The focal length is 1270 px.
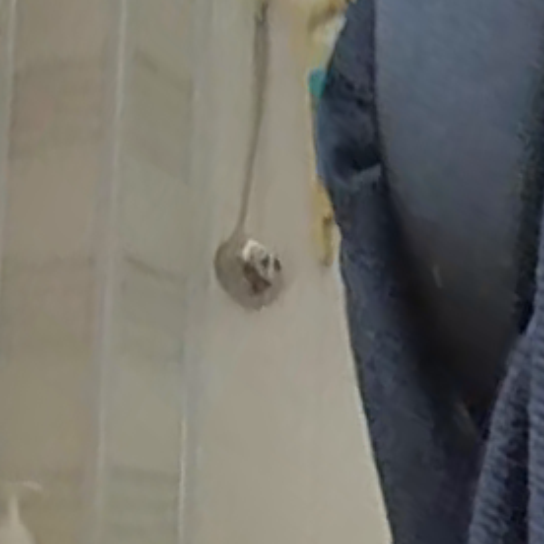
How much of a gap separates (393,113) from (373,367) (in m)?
0.063

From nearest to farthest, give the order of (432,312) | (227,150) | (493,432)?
(493,432)
(432,312)
(227,150)

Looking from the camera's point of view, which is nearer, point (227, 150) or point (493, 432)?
point (493, 432)

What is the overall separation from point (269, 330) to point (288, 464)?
141 millimetres

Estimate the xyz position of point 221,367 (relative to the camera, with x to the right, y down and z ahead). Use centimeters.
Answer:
(-5.4, 10.2, 135.4)

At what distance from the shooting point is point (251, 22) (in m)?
1.449

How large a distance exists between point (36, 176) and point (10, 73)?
0.115 m

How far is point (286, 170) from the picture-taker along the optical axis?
136.3cm

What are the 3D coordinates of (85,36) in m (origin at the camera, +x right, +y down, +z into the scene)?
(-0.224, -0.282, 1.542)

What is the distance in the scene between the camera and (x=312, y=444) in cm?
133.6

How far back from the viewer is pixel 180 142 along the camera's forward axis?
4.568ft

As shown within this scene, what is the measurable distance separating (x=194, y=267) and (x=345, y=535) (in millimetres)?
325

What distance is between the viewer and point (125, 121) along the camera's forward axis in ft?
4.296

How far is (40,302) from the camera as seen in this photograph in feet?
4.503

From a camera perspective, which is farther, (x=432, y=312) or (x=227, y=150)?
(x=227, y=150)

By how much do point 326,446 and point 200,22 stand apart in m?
0.491

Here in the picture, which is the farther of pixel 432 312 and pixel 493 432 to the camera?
pixel 432 312

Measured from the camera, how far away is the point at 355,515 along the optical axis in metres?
1.332

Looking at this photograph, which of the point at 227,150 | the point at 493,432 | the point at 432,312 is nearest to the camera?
the point at 493,432

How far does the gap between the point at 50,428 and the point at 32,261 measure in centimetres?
18.5

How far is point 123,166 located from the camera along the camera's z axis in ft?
4.235

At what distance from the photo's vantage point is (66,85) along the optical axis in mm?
1488

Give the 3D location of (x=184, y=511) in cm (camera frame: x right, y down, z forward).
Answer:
(-8.8, 24.2, 126.9)
